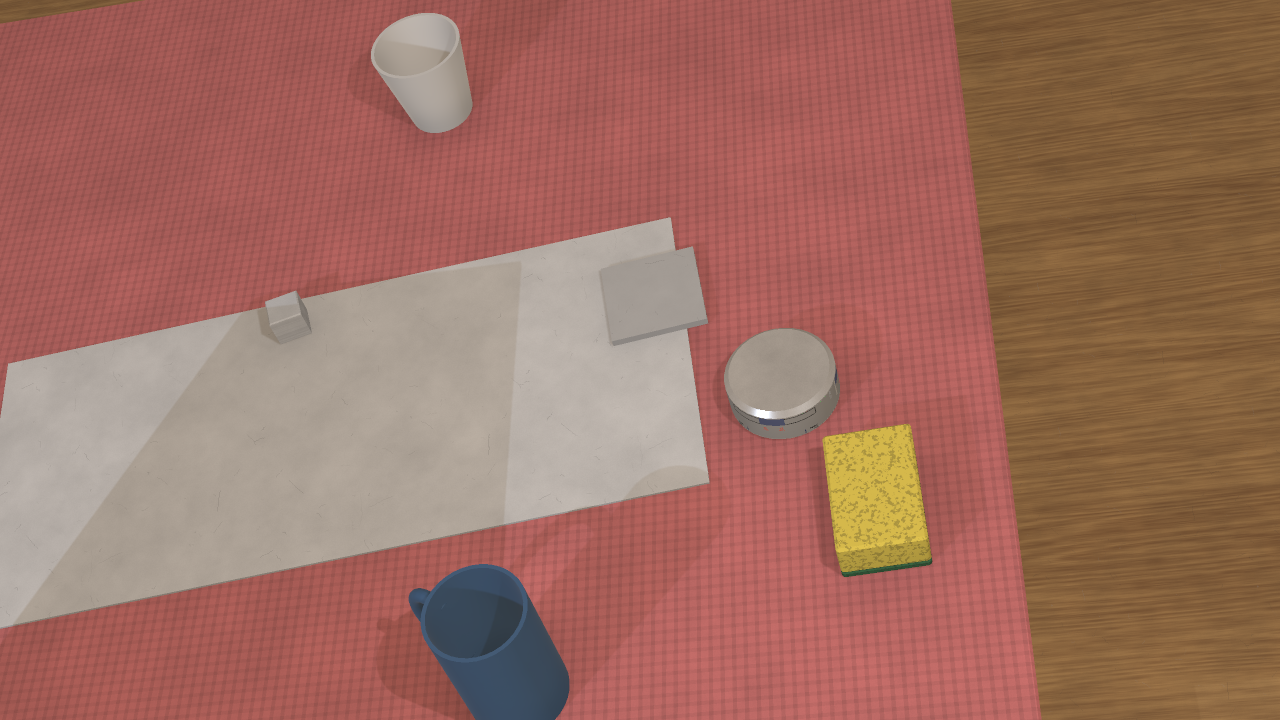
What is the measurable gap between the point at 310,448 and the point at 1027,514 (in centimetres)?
86.2

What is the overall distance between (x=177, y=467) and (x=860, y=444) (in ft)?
1.849

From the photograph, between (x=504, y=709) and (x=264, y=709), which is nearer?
(x=504, y=709)

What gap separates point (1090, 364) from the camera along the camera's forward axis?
83.02 inches

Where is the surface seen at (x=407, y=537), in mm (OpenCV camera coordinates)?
(-178, 136, 1422)

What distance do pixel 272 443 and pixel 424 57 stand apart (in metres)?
0.403

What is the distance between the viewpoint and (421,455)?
1.467 meters

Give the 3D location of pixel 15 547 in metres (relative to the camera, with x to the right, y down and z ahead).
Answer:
(-0.504, 0.151, 1.500)

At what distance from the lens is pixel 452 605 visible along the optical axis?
4.179 feet

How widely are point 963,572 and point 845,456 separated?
117 mm

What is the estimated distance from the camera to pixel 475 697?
1256mm

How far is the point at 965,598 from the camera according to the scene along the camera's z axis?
129.1 cm

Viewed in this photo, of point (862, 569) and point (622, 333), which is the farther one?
point (622, 333)

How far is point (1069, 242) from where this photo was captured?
2.219 metres

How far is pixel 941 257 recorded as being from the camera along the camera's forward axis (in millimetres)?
1476

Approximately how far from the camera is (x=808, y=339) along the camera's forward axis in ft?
4.629

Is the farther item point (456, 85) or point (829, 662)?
point (456, 85)
